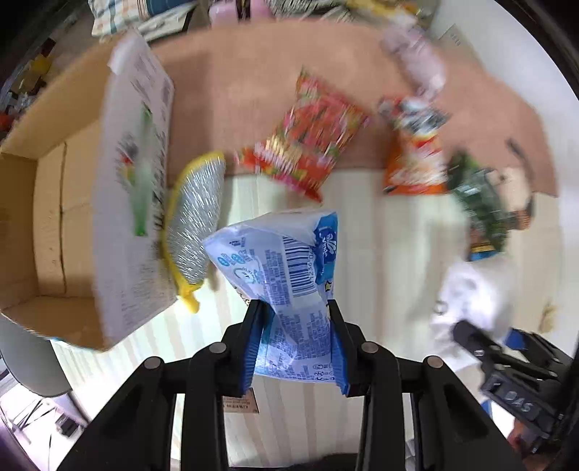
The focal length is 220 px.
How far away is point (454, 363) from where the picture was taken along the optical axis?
0.22 m

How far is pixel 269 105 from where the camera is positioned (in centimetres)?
18.9

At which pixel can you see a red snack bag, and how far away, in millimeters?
(308, 141), 169 millimeters

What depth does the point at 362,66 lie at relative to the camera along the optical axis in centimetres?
18.7

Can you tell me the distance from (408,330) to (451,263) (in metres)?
0.09

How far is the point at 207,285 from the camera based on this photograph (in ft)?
0.66

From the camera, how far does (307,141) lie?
0.553ft

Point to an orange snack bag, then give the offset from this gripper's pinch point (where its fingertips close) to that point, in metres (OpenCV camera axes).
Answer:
(416, 159), offset (0.113, -0.113, 0.035)

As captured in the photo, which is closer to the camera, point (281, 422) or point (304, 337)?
point (304, 337)

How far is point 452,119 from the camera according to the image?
0.20 meters

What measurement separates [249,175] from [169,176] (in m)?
0.08

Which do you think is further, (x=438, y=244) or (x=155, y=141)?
(x=438, y=244)

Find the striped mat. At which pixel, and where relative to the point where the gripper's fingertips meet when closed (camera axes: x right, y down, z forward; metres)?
[380, 232], offset (0.087, -0.049, 0.073)

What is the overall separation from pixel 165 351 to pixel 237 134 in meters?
0.25

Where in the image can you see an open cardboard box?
(72, 217)

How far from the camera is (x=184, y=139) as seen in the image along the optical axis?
0.619 feet

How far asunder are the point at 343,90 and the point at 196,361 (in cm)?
25.7

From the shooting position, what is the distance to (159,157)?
0.570 ft

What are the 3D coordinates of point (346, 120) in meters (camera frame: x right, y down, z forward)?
(0.050, -0.113, 0.172)

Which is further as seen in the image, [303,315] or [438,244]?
[438,244]

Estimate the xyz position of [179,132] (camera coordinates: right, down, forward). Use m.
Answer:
(-0.116, -0.119, 0.188)
